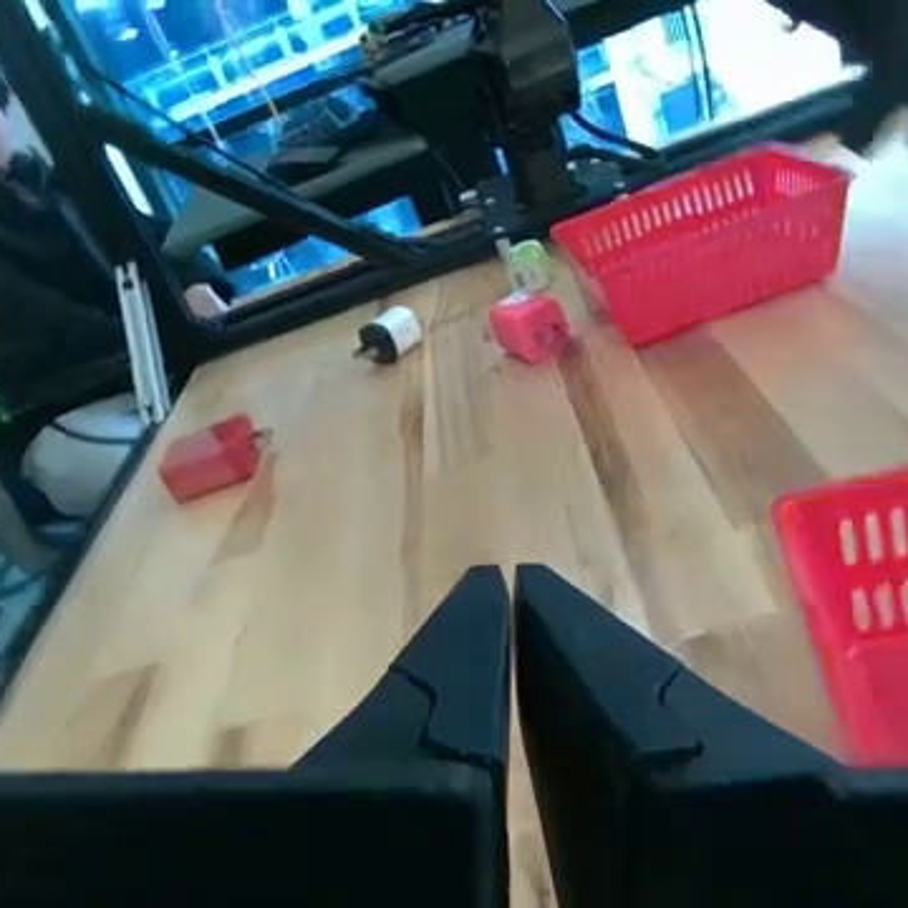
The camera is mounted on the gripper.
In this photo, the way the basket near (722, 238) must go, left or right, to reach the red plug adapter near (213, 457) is left.
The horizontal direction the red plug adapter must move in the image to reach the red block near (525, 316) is right.
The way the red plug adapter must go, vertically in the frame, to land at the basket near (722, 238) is up.
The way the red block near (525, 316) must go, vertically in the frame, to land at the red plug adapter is down.
